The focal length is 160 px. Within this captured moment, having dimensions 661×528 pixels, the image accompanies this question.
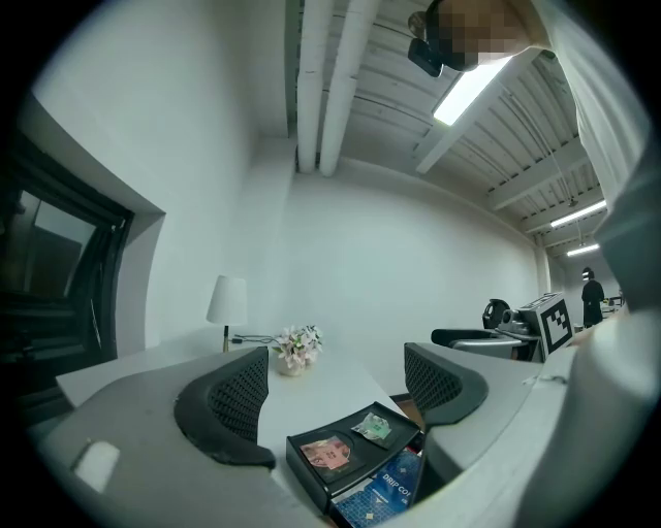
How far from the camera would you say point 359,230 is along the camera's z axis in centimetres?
142.7

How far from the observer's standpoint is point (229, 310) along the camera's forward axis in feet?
1.567

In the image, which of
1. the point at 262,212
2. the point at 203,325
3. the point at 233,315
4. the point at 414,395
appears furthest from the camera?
the point at 262,212

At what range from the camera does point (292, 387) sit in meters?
0.469

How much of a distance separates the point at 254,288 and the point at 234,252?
320mm

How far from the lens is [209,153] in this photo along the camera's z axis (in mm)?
643

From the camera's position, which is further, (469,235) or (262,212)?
(469,235)

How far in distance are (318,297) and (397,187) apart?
144.5 cm

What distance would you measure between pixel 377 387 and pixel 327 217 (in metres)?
1.316

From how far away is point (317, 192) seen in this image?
1443 mm

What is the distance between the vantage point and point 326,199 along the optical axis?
1.440 m

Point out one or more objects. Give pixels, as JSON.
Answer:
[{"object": "pink packet", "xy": [327, 450]}, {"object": "green packet", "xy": [375, 425]}]

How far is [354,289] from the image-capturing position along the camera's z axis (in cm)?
134.5

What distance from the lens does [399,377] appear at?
1275 millimetres

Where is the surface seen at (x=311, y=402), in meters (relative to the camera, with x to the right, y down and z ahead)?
(-0.064, 0.438, 0.396)

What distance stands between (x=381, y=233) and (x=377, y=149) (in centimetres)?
103.1

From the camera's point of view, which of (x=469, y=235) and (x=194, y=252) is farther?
(x=469, y=235)

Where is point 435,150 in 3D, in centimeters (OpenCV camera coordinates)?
(106.9, -118.8, 120.9)
